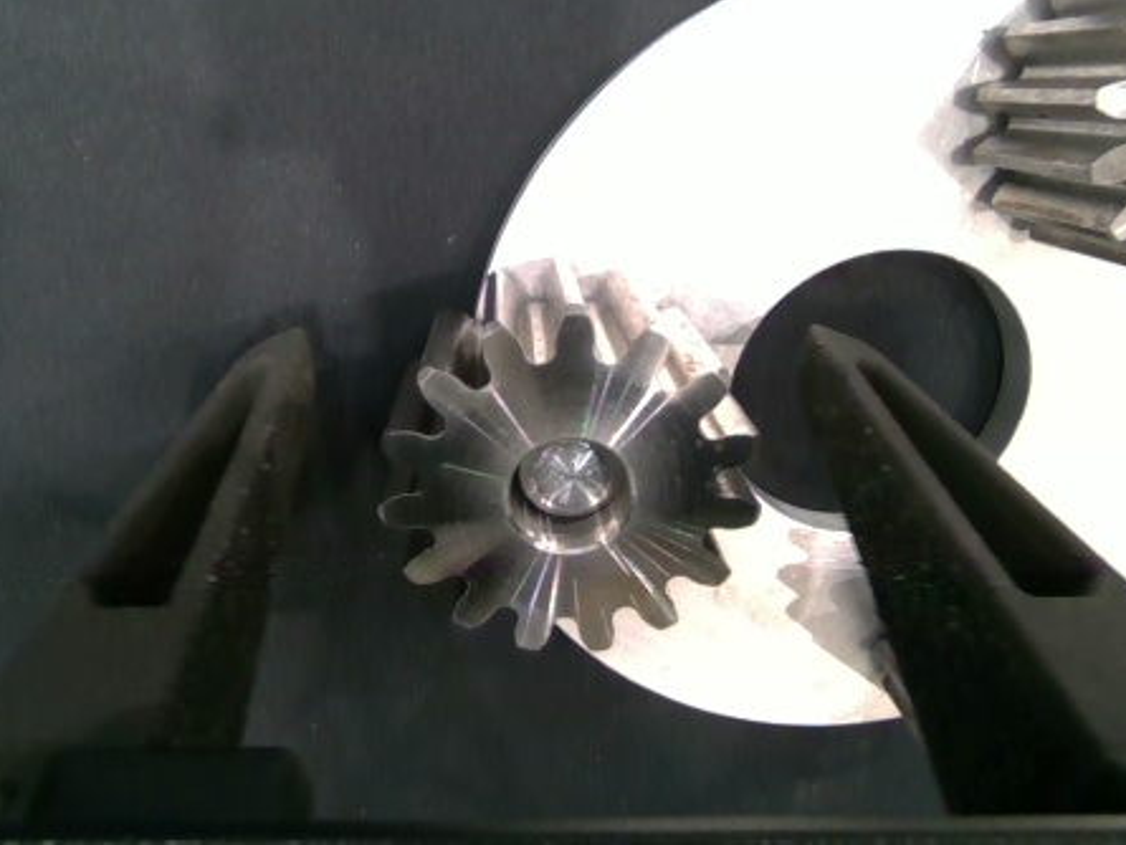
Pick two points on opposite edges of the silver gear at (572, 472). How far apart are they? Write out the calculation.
True size: about 4.4 cm
Endpoints: (509, 609), (648, 311)
Size in pixels = sqrt((648 - 509)^2 + (609 - 311)^2) = 329 px
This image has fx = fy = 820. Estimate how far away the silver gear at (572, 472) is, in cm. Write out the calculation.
Distance = focal length * true size / size in pixels = 820 * 4.4 / 329 = 11.0 cm
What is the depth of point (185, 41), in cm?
12.4
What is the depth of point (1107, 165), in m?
0.100
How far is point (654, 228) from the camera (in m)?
0.127
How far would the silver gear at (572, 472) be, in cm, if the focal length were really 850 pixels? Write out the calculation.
Distance = focal length * true size / size in pixels = 850 * 4.4 / 329 = 11.4 cm
